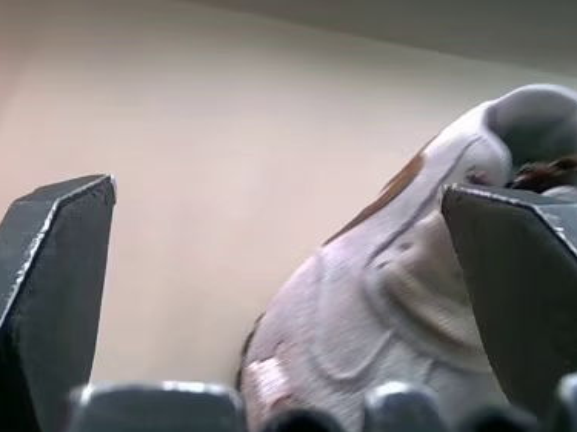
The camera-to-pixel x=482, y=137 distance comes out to 15 centimeters.
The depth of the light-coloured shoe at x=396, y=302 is 15 centimeters.
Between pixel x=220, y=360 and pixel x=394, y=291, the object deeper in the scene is pixel x=220, y=360.
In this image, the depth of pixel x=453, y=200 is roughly 11 centimeters.
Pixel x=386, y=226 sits 16 centimeters from the camera.
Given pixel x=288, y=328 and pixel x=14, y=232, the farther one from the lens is pixel x=288, y=328.
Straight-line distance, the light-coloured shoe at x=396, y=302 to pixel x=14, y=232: 10 centimeters.
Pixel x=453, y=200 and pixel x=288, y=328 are 7 centimeters apart.
